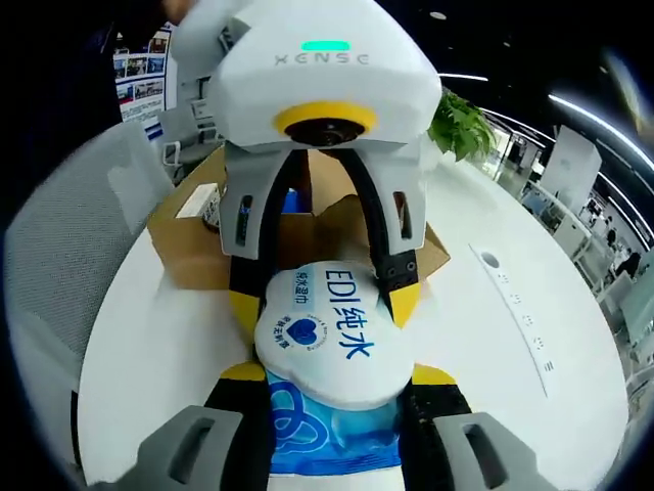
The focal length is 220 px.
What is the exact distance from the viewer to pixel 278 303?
107mm

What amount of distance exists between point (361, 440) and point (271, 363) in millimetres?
51

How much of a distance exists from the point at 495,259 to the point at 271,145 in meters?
0.40

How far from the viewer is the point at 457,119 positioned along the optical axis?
15.88 inches

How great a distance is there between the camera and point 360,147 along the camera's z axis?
0.282 feet

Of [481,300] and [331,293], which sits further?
[481,300]

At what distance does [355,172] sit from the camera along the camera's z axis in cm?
10.1

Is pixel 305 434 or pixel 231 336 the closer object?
pixel 305 434

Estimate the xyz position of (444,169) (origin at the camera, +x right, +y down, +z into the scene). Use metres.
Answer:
(0.401, -0.358, 0.688)

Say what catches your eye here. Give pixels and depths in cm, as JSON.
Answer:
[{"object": "counter", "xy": [491, 339], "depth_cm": 19.8}, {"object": "box", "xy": [194, 240], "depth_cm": 15.2}, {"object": "pack", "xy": [332, 348], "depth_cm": 8.8}, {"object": "green plant", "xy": [465, 123], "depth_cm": 42.2}]

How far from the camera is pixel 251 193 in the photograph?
0.10 m

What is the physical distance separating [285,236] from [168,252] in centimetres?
11.6

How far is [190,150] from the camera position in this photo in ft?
5.09

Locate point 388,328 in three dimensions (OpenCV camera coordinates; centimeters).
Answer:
(2.5, 3.2, 10.1)

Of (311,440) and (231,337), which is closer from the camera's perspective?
(311,440)

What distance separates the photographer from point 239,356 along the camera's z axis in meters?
0.16

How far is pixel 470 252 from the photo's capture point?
317mm

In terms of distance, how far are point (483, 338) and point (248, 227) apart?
258 mm
